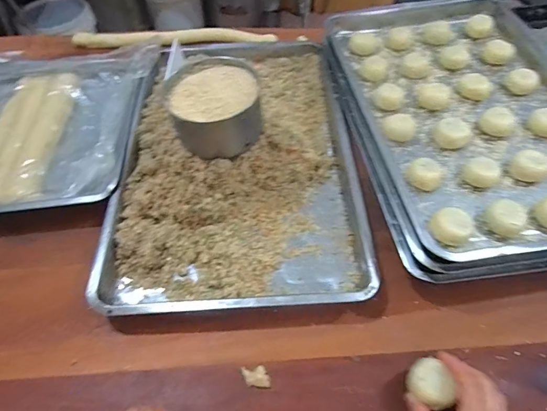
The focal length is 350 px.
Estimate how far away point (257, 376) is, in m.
0.442
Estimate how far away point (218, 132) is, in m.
0.488
